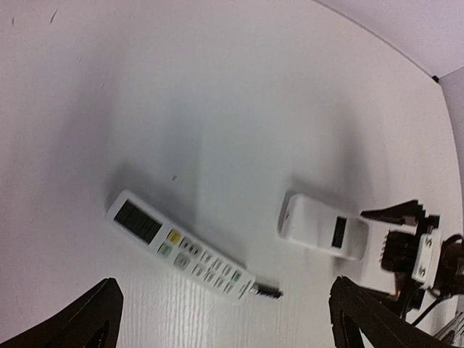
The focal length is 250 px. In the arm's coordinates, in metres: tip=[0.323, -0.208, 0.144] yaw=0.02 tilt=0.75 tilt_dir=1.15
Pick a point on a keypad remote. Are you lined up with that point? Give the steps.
Keypad remote: at (181, 247)
Spot straight below the gripper: (173, 258)
Gap right in the picture ≈ 0.007 m
Gap up in the picture ≈ 0.010 m
Picture right, in the arm's axes = (cos(yaw), sin(yaw)) = (cos(0.02), sin(0.02)) = (1.000, 0.020)
Picture up, in the arm's axes = (-sin(yaw), cos(yaw)) = (-0.020, 1.000)
Move = gap right * picture right + gap up * picture up = 0.007 * (1.000, 0.020) + 0.010 * (-0.020, 1.000) = (0.007, 0.010) m
Goal = tip + move = (0.323, -0.208) + (0.007, 0.010) = (0.330, -0.198) m
Distance to move = sqrt(0.007^2 + 0.010^2) = 0.012 m
Lined up (within 0.02 m)? 0.012 < 0.02, so yes
